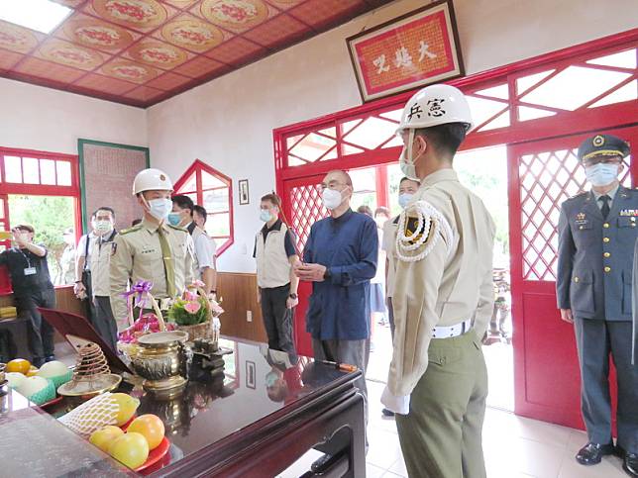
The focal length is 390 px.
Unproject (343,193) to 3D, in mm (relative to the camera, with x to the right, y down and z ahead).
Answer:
(142, -267, 2279)

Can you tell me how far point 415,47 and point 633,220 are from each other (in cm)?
186

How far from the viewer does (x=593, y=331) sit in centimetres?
208

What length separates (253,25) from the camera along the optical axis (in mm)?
3490

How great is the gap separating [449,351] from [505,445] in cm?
166

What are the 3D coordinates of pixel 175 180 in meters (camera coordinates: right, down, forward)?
(-1.95, -0.80, 5.29)

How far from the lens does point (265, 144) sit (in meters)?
4.23

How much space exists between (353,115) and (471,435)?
2904 millimetres

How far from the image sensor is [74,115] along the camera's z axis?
491 cm

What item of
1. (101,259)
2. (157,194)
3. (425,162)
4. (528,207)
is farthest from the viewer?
(101,259)

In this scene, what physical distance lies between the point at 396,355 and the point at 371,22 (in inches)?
123

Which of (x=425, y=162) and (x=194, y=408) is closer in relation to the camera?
(x=194, y=408)

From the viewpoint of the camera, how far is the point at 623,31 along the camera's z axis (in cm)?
224

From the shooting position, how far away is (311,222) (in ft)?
12.9

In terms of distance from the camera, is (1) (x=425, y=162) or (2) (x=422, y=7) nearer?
(1) (x=425, y=162)

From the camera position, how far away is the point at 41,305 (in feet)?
13.1

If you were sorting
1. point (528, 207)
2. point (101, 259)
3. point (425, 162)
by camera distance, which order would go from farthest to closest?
point (101, 259)
point (528, 207)
point (425, 162)

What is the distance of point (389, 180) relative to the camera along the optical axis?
6.05 m

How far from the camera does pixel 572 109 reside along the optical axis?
2.44 m

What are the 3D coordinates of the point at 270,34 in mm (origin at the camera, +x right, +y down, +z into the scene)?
(-455, -1942, 3680)

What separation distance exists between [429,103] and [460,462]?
3.42 feet

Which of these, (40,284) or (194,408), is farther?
(40,284)

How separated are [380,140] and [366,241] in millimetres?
1613
